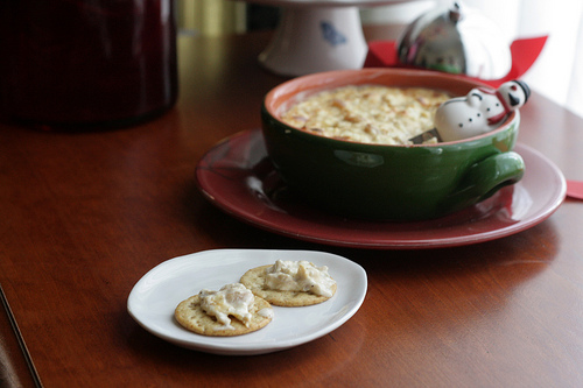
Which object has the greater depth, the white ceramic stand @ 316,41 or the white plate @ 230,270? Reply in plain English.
That's the white ceramic stand.
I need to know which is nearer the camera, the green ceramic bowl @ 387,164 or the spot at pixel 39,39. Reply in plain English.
The green ceramic bowl @ 387,164 is closer.
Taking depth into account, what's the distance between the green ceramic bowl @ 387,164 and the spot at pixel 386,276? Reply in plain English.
My estimate is 6.6cm.
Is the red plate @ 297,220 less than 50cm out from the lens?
No.
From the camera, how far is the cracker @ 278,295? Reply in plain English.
58.5cm from the camera.
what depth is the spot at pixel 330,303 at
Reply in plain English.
About 58.0cm from the camera.
